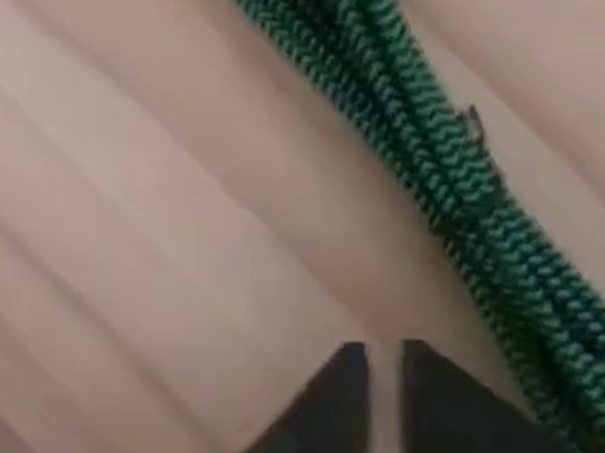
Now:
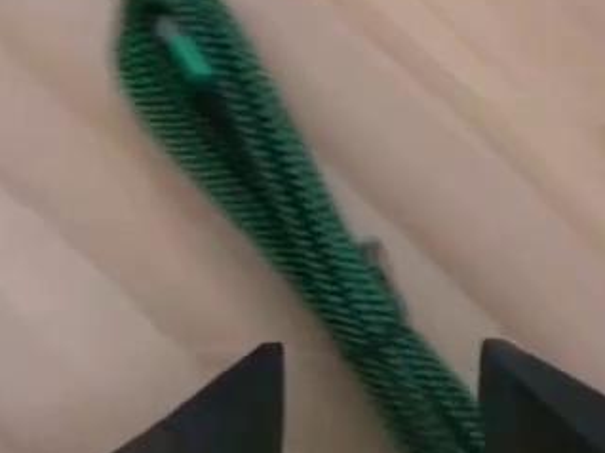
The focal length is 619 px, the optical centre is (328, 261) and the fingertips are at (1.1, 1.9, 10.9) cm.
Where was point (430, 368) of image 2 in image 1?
[534, 241]
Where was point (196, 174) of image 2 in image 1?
[275, 33]
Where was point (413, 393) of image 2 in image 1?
[514, 267]
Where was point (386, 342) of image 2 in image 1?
[486, 213]
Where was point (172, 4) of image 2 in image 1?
out of view
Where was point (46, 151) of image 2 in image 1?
[129, 23]
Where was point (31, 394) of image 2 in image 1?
[116, 273]
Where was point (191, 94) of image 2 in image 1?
out of view
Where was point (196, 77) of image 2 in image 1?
out of view
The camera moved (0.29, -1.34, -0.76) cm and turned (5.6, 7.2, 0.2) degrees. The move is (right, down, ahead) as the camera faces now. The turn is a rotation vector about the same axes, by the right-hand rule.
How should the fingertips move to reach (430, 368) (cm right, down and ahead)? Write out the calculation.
Match in image 1: (534, 241)
Lens distortion: small
Corrected for the turn = (534, 241) rotated by (-5.6, -7.2, -0.2) degrees = (451, 301)
Parallax in y = 301 - 368 = -67 px
Pixels from centre = 301 - 261 = 40 px
Depth = (focal length * move down - pixels from centre * move ahead) / parallax = (619 * (-1.34) - 40 * (-0.76)) / (-67) = (-829.46 - (-30.4)) / (-67) = -799.06 / (-67) = 11.9 cm
Right of the camera = (x - centre x) * depth / focal length = (430 - 328) * 11.9 / 619 = 2.0 cm
Down from the camera = (y - centre y) * depth / focal length = (368 - 261) * 11.9 / 619 = 2.1 cm
From the fingertips = (right, down, depth) - fingertips = (2.0, 2.1, 11.9) - (1.1, 1.9, 10.9) = (0.9, 0.2, 1.0) cm
Between the fingers? maybe
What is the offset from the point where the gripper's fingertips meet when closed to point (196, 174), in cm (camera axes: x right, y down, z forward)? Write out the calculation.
Match in image 1: (275, 33)
Lens distortion: small
Corrected for the turn = (275, 33) rotated by (-5.6, -7.2, -0.2) degrees = (197, 96)
Parallax in y = 96 - 174 = -78 px
Pixels from centre = 96 - 261 = -165 px
Depth = (focal length * move down - pixels from centre * move ahead) / parallax = (619 * (-1.34) - (-165) * (-0.76)) / (-78) = (-829.46 - 125.4) / (-78) = -954.86 / (-78) = 12.2 cm
Right of the camera = (x - centre x) * depth / focal length = (196 - 328) * 12.2 / 619 = -2.6 cm
Down from the camera = (y - centre y) * depth / focal length = (174 - 261) * 12.2 / 619 = -1.7 cm
From the fingertips = (right, down, depth) - fingertips = (-2.6, -1.7, 12.2) - (1.1, 1.9, 10.9) = (-3.7, -3.6, 1.3) cm
Between the fingers? no
